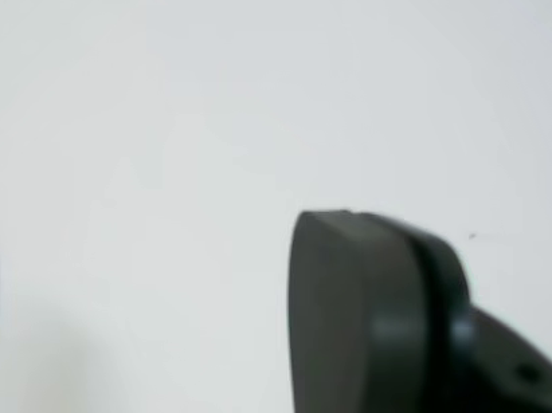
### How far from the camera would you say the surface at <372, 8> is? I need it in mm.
283 millimeters

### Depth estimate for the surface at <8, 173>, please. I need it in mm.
259 millimeters

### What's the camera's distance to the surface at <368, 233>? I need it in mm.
95 millimeters

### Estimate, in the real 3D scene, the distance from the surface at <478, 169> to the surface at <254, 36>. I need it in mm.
94 millimeters

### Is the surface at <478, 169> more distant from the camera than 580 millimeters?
no

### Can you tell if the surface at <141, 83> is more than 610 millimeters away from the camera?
no

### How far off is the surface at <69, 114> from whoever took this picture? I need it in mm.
270 millimeters

